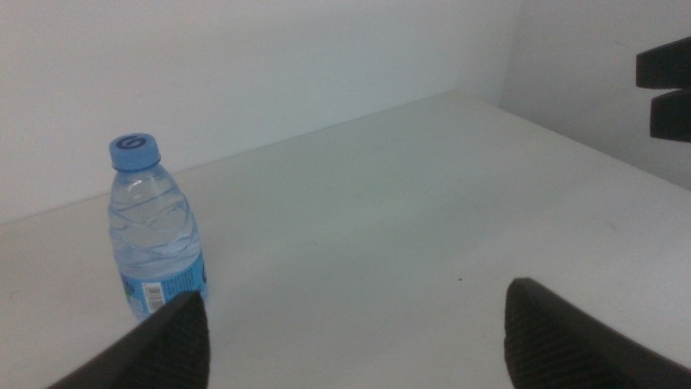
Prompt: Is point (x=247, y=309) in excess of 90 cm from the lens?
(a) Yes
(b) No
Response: (b)

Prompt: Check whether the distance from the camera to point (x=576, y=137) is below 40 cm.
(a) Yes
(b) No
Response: (b)

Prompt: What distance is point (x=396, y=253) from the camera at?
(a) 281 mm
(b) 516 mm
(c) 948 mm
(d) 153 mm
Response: (b)

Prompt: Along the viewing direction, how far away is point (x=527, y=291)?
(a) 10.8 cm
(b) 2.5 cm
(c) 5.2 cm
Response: (a)

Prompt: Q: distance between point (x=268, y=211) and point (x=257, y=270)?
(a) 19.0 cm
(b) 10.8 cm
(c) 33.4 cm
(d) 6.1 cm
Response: (b)

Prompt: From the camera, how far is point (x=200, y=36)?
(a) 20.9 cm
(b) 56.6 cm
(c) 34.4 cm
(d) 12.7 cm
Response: (b)

